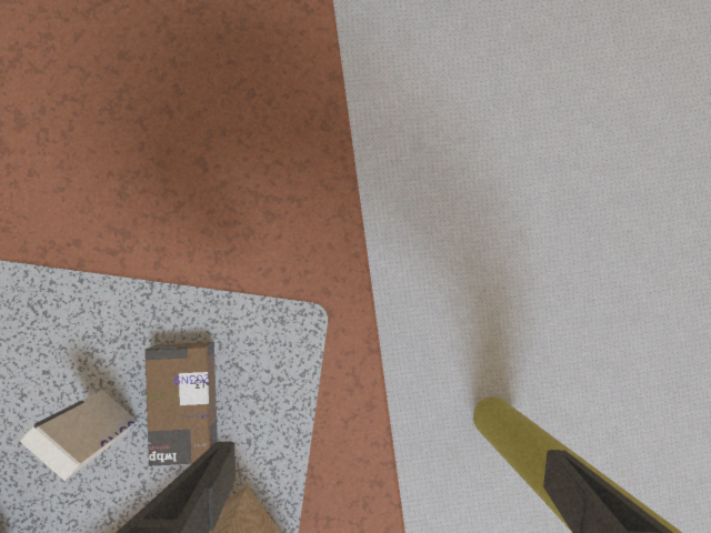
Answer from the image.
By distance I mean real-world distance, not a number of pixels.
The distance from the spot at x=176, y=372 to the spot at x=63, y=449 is 56 mm.
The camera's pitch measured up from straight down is 3°.
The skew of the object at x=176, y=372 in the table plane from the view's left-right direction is 88°.
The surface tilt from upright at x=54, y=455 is 90°.
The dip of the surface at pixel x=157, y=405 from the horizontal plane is 0°.
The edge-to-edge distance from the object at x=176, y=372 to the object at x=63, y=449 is 11 mm.
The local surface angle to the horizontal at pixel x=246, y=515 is 90°.
